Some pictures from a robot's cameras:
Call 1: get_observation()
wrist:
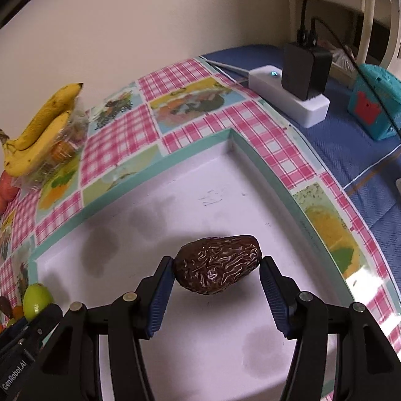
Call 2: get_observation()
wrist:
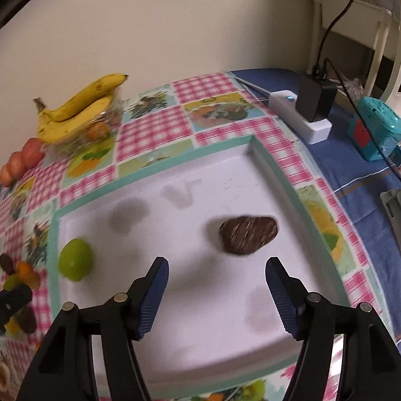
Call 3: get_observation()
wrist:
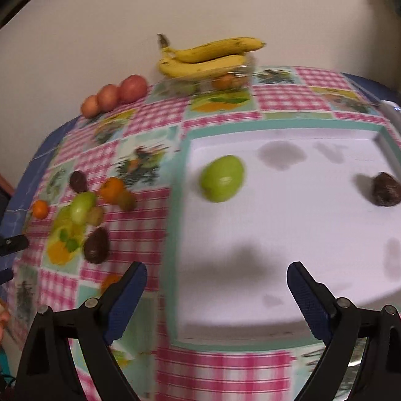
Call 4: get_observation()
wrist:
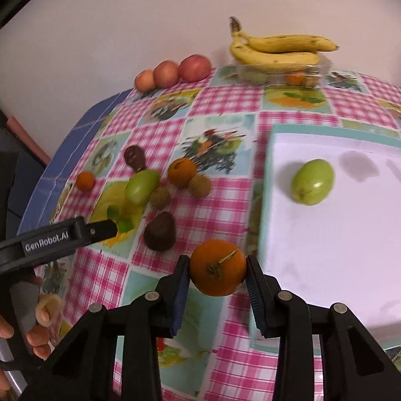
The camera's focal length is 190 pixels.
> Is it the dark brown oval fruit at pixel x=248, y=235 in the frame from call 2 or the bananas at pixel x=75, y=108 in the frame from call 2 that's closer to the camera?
dark brown oval fruit
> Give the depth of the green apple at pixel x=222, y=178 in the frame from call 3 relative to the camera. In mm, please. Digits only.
169
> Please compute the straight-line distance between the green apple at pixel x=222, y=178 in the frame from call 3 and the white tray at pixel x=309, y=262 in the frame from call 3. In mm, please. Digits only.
110
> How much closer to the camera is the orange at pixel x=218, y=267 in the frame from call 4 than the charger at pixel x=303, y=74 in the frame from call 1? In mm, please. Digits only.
42
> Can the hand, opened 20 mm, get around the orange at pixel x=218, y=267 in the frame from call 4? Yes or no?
No
